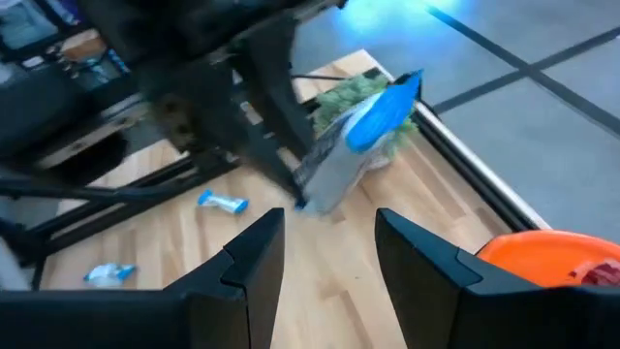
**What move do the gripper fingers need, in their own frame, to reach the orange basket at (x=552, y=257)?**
That's 21 cm to the right, 12 cm down and 15 cm forward.

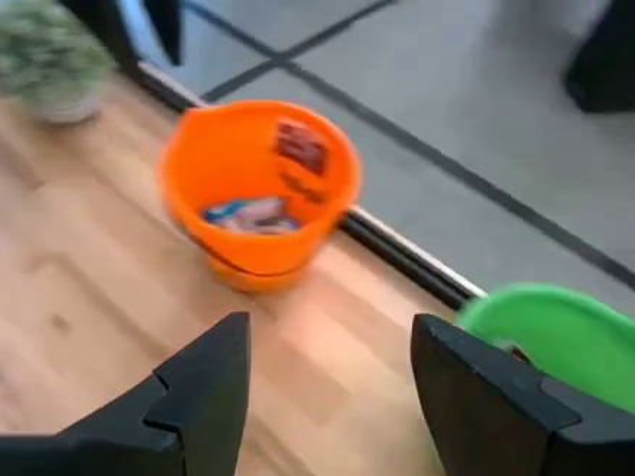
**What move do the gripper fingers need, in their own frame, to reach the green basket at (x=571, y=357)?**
That's 20 cm to the right, 14 cm down and 21 cm forward.

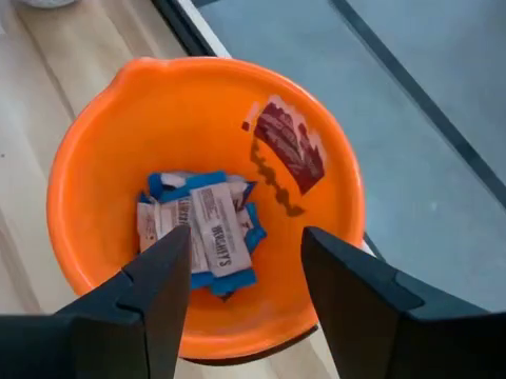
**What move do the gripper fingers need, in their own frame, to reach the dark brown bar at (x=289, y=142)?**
That's 3 cm to the right, 0 cm up and 13 cm forward.

